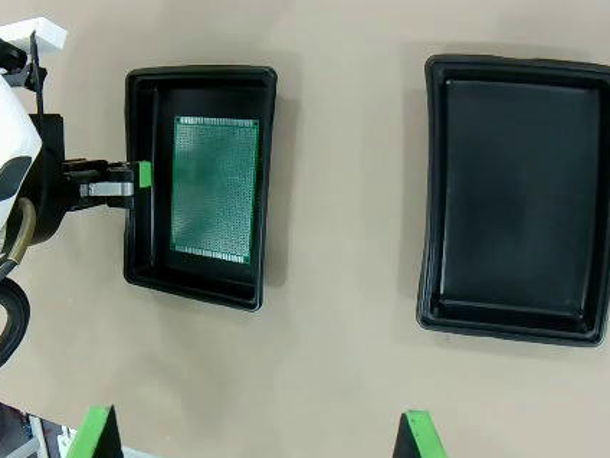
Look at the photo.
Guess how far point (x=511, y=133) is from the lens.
I'd estimate 34.7cm.

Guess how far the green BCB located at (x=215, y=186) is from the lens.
I'd estimate 43.0cm.

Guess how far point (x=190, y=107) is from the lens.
I'd estimate 42.6cm.

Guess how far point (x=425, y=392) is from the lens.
I'd estimate 39.9cm.

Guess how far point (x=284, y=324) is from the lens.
I'd estimate 43.0cm.

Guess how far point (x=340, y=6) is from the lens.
I'd estimate 37.3cm.

